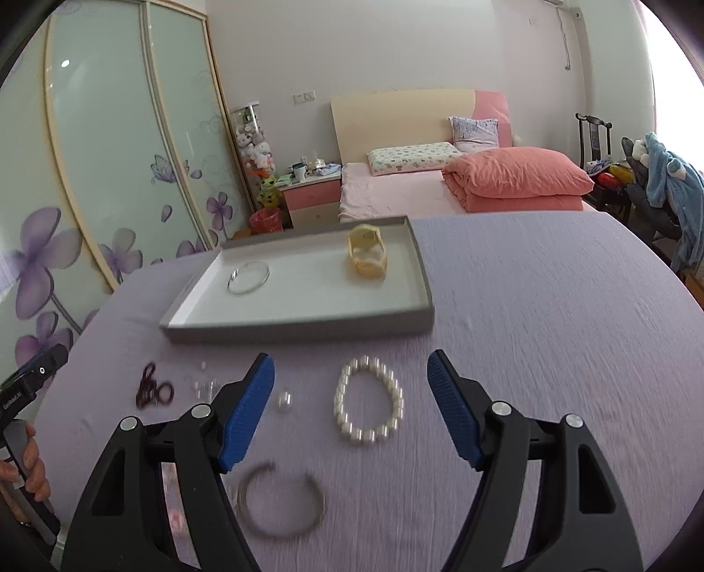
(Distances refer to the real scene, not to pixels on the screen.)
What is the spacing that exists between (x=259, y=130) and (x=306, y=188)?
0.633m

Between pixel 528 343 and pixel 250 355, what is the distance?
0.918ft

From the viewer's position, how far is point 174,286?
421mm

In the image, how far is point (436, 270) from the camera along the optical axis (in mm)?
328

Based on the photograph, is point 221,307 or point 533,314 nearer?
point 533,314

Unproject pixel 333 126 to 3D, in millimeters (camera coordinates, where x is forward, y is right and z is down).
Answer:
(1925, -146, -1293)

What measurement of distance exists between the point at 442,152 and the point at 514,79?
1.194m

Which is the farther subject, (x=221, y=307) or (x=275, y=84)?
(x=275, y=84)

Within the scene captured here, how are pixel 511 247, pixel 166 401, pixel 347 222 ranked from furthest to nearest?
1. pixel 347 222
2. pixel 511 247
3. pixel 166 401

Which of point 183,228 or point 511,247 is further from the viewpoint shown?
point 183,228

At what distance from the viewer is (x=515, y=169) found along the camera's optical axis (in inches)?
36.73

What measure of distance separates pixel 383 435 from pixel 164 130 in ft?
5.849

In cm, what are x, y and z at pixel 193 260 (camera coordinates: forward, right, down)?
(48.8, -32.4, -5.2)

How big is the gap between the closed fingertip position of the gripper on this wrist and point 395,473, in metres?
0.102

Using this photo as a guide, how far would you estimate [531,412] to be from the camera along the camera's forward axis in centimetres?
16.2

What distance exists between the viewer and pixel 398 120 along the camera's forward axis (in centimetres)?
182.2

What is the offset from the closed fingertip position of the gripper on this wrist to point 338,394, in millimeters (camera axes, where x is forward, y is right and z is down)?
(82, -12, 53)

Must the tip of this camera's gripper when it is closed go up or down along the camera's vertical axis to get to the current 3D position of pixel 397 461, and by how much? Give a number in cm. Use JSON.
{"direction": "down", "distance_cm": 8.8}

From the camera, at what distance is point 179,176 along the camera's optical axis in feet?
4.276

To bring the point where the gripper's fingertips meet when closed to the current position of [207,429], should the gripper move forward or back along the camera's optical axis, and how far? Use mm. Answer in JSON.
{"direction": "back", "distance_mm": 64}

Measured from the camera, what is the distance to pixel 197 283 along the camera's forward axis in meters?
0.373

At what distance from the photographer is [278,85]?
1.693m

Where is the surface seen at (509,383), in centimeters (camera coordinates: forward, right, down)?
(18.9, 13.2, 8.1)

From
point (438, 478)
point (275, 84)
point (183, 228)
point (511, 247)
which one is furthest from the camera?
point (275, 84)

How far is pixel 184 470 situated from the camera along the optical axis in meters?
0.046

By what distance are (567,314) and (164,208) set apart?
1.671m

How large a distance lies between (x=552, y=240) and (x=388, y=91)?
197.8cm
